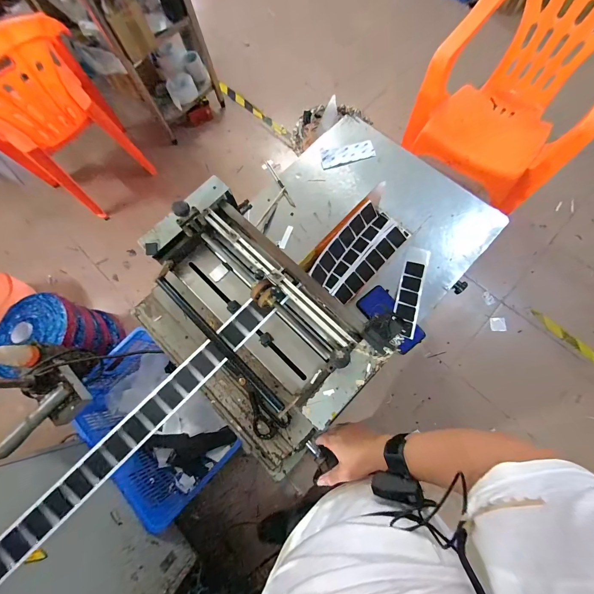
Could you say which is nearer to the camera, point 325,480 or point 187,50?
point 325,480

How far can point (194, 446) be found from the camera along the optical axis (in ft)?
3.975

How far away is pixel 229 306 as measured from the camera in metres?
0.588

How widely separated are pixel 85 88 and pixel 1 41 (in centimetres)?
41.6

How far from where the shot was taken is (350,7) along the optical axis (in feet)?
5.071

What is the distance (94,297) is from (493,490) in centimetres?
167.0

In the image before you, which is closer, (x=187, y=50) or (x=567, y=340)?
(x=567, y=340)

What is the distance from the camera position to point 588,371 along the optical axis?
1.141m

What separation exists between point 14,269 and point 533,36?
2.411m

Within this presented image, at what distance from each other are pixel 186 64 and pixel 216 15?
0.556 meters

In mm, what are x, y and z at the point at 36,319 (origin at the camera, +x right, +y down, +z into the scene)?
(-971, 83, 1089)

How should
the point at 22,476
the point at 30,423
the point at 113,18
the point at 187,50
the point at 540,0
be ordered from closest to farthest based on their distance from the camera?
the point at 22,476, the point at 30,423, the point at 540,0, the point at 113,18, the point at 187,50

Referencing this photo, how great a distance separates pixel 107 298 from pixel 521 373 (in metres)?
1.902

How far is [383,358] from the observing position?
0.483 metres

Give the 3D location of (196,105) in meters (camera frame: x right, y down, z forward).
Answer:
(-0.545, -1.043, 1.571)

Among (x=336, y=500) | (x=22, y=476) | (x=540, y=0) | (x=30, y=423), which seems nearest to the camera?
(x=336, y=500)

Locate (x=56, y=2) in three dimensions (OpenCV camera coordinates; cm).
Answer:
(-116.3, -142.6, 140.5)

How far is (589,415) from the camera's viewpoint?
3.683 feet

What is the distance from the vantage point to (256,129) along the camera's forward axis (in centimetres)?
160.8

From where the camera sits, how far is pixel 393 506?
0.426 meters

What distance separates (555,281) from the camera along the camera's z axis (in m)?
1.237

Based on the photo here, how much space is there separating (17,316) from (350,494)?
135.2 centimetres

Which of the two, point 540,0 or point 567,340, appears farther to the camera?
point 567,340
